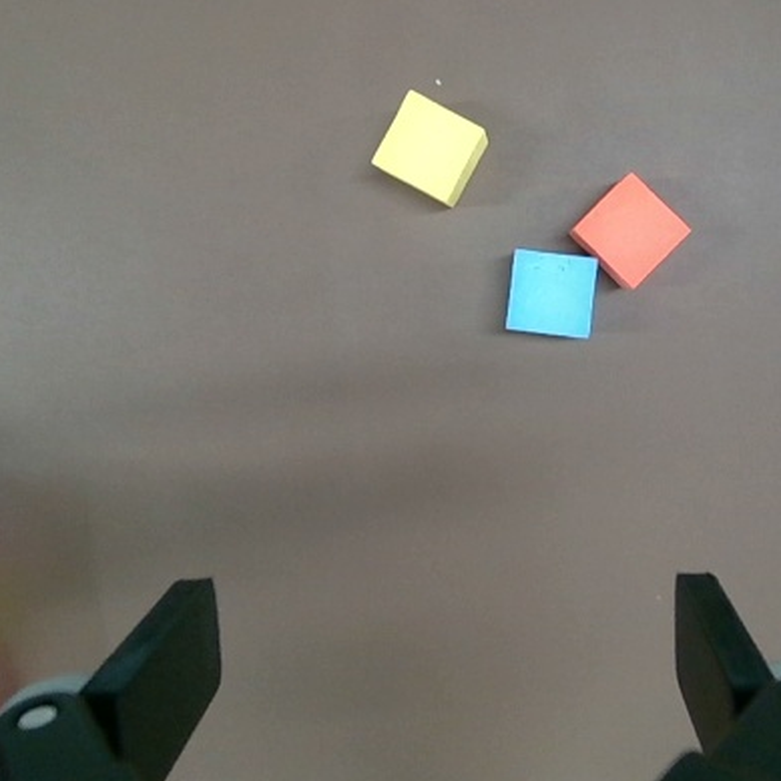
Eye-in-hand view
Q: The light blue block @ 555,284 — how wide is it in reality? Round it.
A: The real-world width of the light blue block @ 555,284 is close to 6 centimetres.
Q: To pick up the orange cube @ 629,231, how wide is it across? Round it.
A: In reality, the orange cube @ 629,231 is 6 centimetres wide.
Q: To grasp the yellow block @ 434,147, what opening width is needed? Round it.
A: A grasp on the yellow block @ 434,147 requires a jaw opening of about 7 centimetres.
Q: What depth does the camera see the yellow block @ 434,147 at? Round it.
A: From where the picture was taken, the yellow block @ 434,147 is about 56 centimetres away.
